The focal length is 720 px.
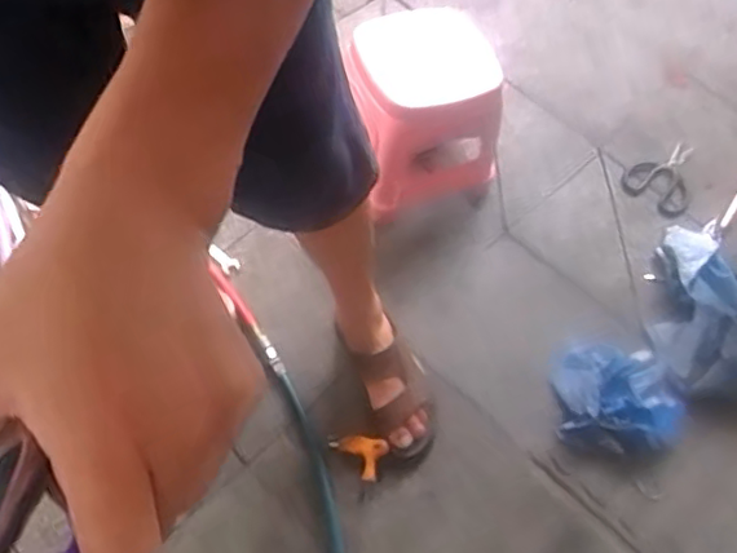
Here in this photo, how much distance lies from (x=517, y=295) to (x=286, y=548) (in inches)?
21.26

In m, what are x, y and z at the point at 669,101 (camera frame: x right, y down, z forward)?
(0.639, -0.373, 1.540)

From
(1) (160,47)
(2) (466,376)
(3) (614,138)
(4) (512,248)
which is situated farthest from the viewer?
(3) (614,138)

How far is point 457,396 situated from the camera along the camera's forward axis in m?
1.103

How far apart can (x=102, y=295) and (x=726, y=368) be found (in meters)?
1.148

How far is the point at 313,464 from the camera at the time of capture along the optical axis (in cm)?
102.0

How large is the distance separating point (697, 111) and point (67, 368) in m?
1.550

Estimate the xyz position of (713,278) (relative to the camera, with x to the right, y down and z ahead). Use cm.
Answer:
(58.2, 0.3, 122.2)

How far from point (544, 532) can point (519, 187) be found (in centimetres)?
66.2

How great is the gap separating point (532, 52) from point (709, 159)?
1.379 ft

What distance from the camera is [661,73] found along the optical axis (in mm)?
1570

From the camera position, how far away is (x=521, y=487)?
40.99 inches

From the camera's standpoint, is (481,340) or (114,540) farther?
(481,340)

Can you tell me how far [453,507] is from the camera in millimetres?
1025

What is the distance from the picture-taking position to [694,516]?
3.304ft

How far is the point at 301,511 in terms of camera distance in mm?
1001

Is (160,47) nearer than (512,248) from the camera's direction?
Yes

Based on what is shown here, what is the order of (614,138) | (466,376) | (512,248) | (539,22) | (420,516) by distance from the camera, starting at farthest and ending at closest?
(539,22), (614,138), (512,248), (466,376), (420,516)

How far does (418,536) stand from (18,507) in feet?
2.762

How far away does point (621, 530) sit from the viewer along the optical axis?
1.004 meters

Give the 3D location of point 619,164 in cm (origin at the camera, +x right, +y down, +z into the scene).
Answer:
(47.0, -20.9, 135.4)

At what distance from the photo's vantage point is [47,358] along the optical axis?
22.4cm

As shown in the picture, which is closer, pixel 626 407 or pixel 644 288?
pixel 626 407
